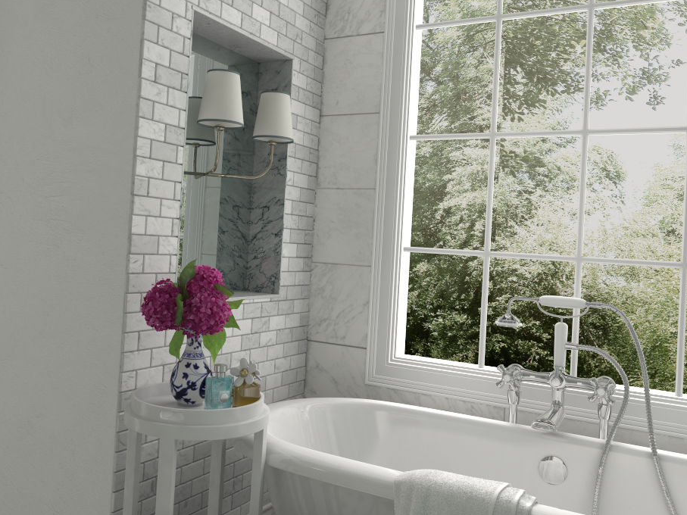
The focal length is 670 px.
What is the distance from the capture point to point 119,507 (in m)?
2.30

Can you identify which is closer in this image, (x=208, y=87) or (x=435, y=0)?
(x=208, y=87)

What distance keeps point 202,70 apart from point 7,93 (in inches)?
30.4

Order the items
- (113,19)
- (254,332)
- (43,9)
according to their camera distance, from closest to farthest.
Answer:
(113,19) < (43,9) < (254,332)

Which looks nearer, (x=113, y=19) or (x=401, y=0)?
(x=113, y=19)

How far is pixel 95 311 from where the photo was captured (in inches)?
91.8

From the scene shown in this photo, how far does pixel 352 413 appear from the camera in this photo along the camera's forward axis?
111 inches

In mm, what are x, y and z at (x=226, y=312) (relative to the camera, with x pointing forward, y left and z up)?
(2095, 364, -171)

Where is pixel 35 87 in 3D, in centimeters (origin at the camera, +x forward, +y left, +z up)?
(250, 117, 65)

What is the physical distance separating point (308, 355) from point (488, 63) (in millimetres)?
5888

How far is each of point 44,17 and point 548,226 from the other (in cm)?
635

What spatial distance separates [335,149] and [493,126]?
77 centimetres

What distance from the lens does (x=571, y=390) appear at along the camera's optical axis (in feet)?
9.00

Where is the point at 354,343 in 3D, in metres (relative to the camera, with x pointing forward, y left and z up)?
(3.21, -0.05, -0.41)

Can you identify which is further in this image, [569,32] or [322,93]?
[569,32]

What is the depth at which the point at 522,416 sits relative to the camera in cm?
284

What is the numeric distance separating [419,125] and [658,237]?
3.09 meters

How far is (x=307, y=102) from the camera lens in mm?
3195

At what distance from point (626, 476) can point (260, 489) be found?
1.27 m

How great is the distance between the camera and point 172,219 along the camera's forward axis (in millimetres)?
2435

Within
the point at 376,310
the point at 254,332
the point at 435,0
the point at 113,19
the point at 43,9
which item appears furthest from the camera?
the point at 435,0

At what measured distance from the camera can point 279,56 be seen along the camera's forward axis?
3024 millimetres

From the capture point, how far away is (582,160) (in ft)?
9.05
